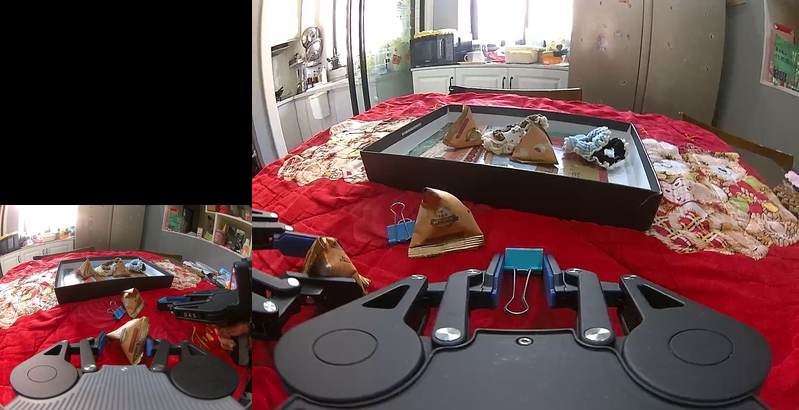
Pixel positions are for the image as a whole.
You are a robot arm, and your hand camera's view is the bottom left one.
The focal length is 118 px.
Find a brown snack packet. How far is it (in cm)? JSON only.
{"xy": [132, 338], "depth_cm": 12.8}
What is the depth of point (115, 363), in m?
0.138
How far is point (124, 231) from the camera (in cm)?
133.9
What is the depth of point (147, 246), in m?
1.497
